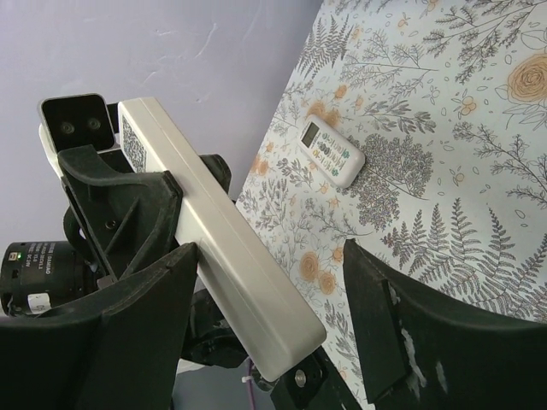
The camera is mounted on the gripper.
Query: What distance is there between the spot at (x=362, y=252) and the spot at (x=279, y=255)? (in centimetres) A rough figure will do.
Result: ~38 centimetres
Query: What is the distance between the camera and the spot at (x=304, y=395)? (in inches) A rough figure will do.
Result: Depth: 16 inches.
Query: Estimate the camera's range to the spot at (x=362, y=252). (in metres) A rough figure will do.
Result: The camera is 0.13 metres from the spot at (x=362, y=252).
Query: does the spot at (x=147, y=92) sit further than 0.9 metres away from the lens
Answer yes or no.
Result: no
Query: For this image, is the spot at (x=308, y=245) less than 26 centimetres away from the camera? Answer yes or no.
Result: no
